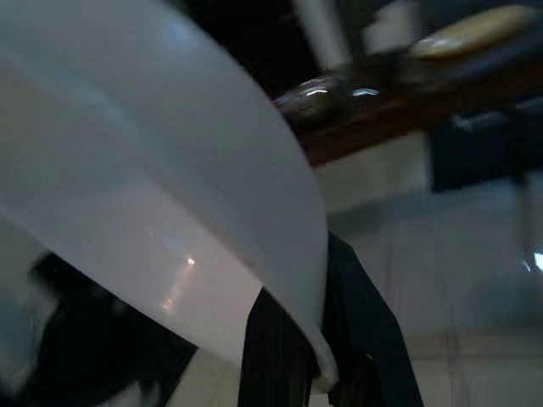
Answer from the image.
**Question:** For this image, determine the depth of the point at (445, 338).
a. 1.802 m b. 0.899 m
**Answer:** b. 0.899 m

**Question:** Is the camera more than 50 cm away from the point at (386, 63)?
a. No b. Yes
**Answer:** b. Yes

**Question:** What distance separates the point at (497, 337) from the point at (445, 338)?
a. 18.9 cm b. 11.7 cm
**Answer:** b. 11.7 cm

